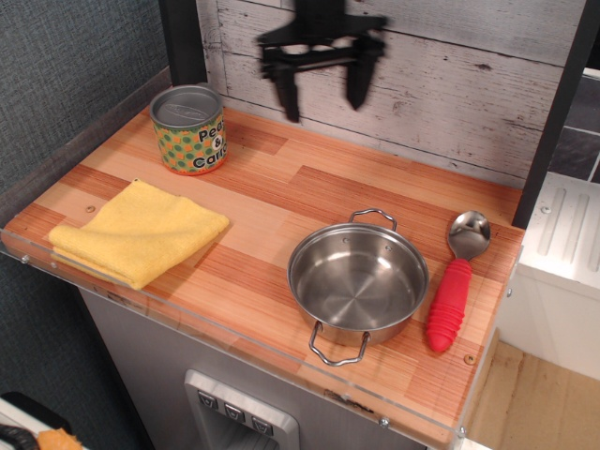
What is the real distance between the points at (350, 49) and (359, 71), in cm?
1.8
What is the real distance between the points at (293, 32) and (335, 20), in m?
0.032
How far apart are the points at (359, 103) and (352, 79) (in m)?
0.020
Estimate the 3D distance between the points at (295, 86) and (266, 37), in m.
0.041
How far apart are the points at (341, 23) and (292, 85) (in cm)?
5.6
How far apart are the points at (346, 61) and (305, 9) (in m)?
0.053
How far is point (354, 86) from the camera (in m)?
0.450
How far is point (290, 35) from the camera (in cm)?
40.9
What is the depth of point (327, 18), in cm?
39.7
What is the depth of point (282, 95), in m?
0.425
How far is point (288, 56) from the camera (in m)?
0.423
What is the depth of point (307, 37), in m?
0.407
